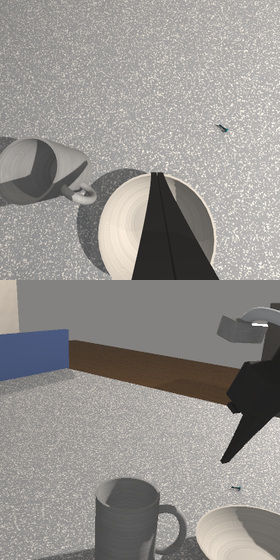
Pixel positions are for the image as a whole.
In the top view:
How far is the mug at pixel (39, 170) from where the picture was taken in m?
0.249 metres
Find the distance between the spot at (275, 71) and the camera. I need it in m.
0.295 metres
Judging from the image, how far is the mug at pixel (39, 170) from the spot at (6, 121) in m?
0.142 metres
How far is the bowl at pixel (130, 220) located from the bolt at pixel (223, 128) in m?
0.216 metres
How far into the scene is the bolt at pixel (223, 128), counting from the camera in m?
0.274 metres
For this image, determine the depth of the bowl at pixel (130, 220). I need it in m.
0.252 metres
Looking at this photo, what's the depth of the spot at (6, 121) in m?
0.307 metres
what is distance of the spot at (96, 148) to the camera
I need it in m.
0.285 metres
